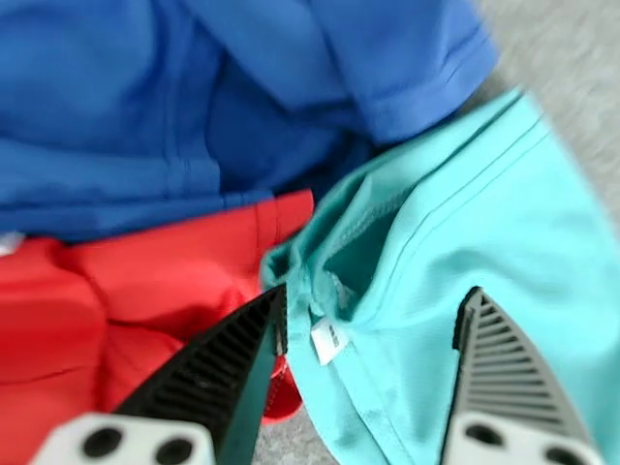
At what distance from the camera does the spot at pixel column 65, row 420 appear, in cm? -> 10.9
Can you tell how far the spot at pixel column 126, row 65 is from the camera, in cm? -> 14.3
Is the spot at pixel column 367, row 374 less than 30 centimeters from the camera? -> Yes
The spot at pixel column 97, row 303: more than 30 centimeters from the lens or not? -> No
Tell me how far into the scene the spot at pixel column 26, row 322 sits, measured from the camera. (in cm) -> 12.0
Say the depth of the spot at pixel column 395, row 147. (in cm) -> 16.3
